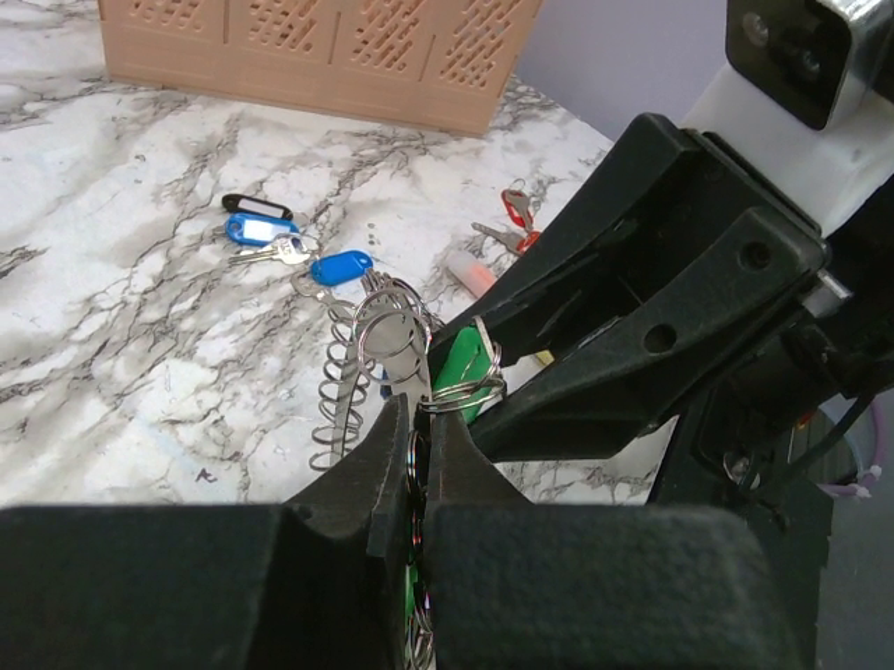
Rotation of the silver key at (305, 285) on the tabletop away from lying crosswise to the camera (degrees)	35 deg
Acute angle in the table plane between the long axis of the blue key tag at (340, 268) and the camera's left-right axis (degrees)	42 deg
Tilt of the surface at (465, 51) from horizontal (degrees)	87 deg
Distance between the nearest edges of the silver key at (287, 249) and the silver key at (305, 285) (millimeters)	9 millimetres
